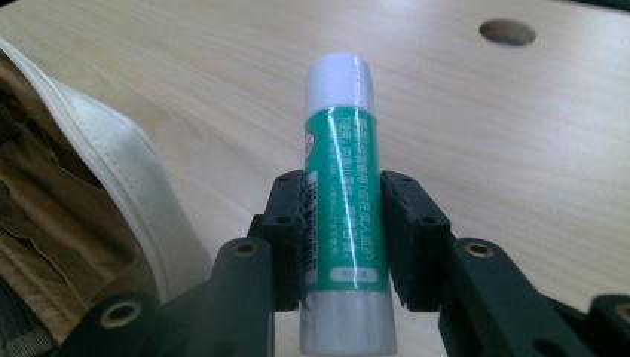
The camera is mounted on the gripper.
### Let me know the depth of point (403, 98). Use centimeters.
25.9 cm

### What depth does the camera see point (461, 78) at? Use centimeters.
26.9 cm

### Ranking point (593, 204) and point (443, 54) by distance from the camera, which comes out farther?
point (443, 54)

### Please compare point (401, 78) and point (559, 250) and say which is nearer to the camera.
point (559, 250)

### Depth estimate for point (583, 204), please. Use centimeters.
19.3 cm

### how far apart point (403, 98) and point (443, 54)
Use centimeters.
7.3 cm

